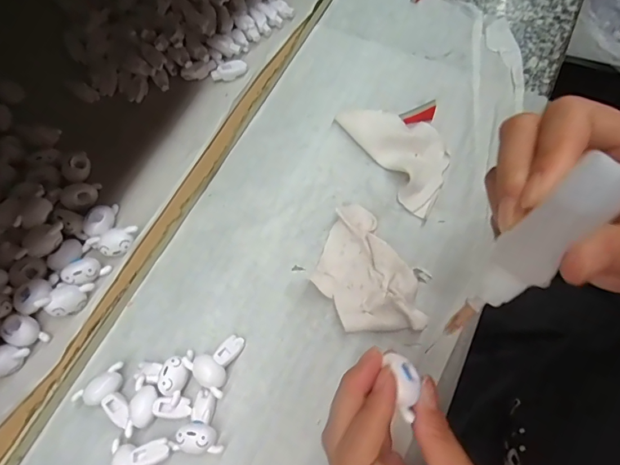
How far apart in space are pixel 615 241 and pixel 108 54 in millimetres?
378

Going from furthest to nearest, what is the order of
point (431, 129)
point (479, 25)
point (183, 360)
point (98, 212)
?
1. point (479, 25)
2. point (431, 129)
3. point (98, 212)
4. point (183, 360)

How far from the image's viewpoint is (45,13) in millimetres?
370

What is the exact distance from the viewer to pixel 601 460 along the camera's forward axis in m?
0.25

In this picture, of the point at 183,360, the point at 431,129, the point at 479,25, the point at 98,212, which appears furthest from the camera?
the point at 479,25

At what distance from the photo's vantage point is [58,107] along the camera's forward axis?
0.34 m

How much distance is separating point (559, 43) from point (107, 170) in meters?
0.40

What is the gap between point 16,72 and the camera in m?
0.35

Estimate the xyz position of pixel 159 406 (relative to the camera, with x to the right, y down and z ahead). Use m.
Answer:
(-0.092, 0.106, 0.257)

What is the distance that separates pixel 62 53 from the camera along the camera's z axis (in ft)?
1.18

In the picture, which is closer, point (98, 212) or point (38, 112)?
point (98, 212)

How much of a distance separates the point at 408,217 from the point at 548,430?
0.17 m

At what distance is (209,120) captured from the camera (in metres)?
0.33

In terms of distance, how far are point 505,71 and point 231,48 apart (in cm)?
23.0

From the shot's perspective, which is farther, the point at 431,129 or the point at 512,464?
the point at 431,129

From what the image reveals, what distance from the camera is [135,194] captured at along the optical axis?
31.2 centimetres

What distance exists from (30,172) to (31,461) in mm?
195

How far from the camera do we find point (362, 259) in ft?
0.97

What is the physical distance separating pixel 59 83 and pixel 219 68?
13.3 cm

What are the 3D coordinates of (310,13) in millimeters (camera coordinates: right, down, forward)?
(1, -191, 367)

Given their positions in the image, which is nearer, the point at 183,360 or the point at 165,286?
the point at 183,360

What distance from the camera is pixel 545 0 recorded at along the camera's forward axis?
0.39 m

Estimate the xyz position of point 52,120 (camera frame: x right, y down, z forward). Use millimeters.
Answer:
(-203, -88, 333)
